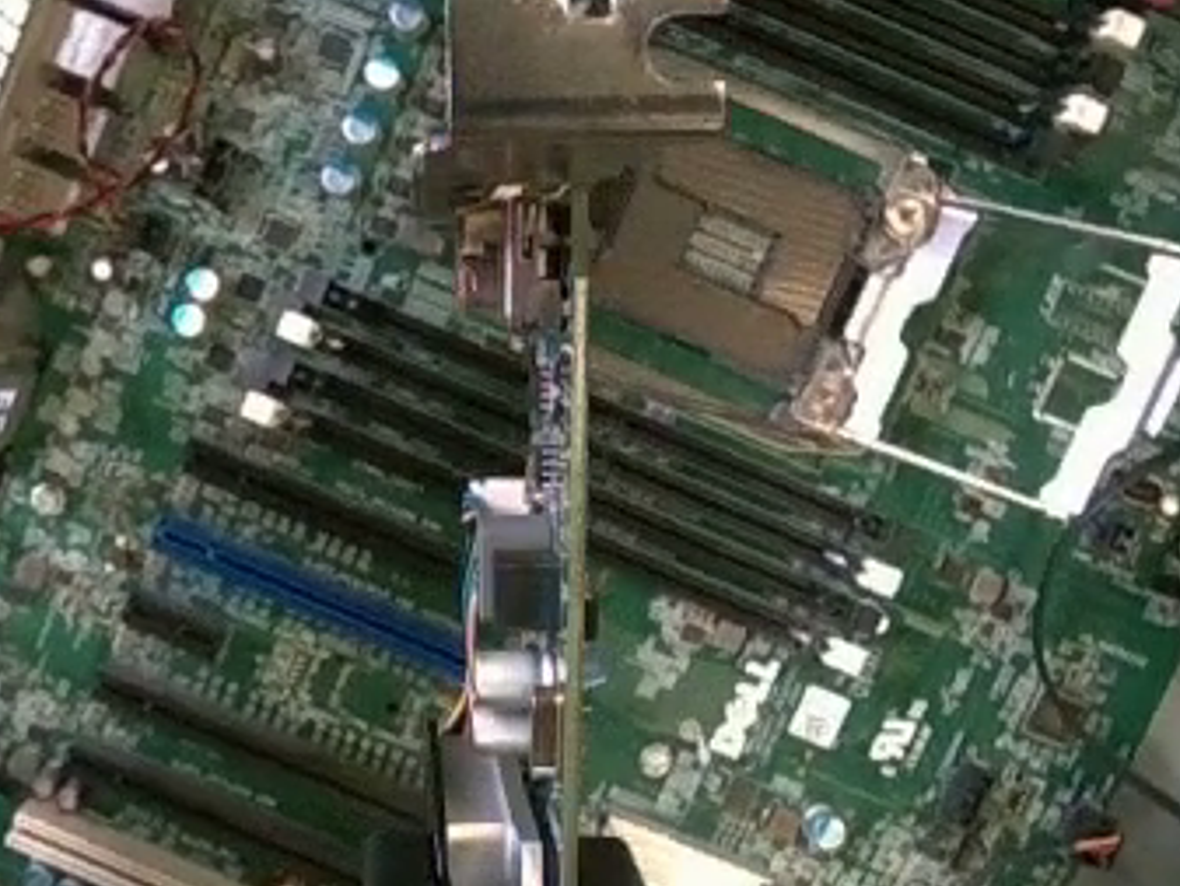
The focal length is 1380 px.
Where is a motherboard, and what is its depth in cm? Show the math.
Location: (197, 670)
Edges: (18, 239), (1150, 718)
Size in the image = sqrt((1150 - 18)^2 + (718 - 239)^2) = 1229 px
Physical size ≈ 29.7 cm
Depth = focal length * physical size / size in the image = 1380 * 29.7 / 1229 = 33.3 cm
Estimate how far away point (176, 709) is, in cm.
33.9
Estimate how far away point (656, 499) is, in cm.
33.4
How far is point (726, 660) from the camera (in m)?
0.34
